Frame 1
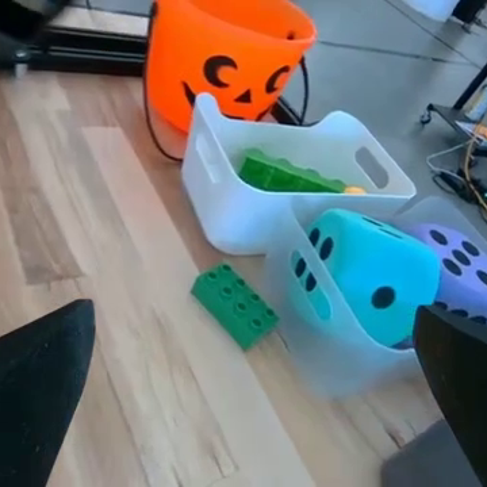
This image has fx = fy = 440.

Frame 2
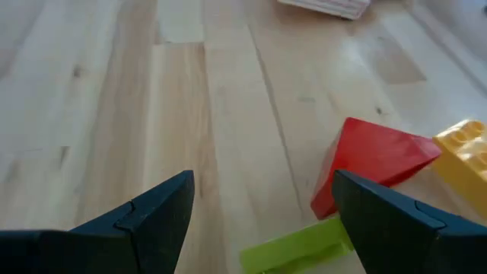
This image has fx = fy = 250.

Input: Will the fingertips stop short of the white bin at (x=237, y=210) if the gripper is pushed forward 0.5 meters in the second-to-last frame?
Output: No.
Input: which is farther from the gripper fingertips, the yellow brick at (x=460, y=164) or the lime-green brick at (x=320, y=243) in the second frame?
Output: yellow brick
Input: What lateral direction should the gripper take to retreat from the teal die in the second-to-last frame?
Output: left
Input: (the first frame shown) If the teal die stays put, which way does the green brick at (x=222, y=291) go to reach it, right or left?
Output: right
